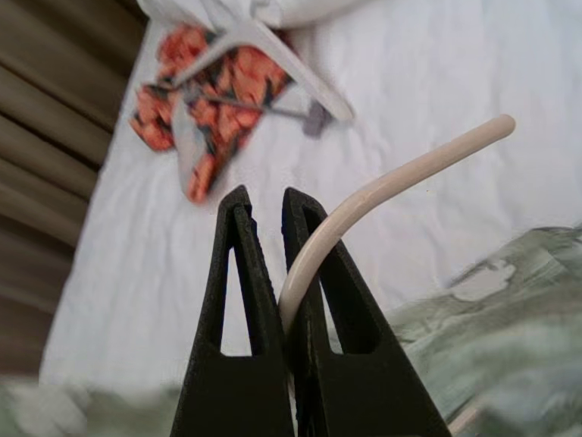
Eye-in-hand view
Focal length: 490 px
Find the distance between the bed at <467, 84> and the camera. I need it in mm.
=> 492 millimetres.
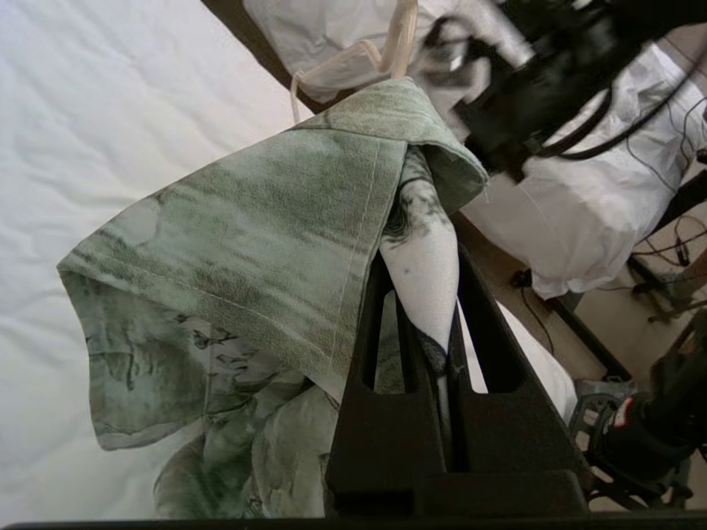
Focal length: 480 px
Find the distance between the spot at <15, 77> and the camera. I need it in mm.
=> 562 millimetres.
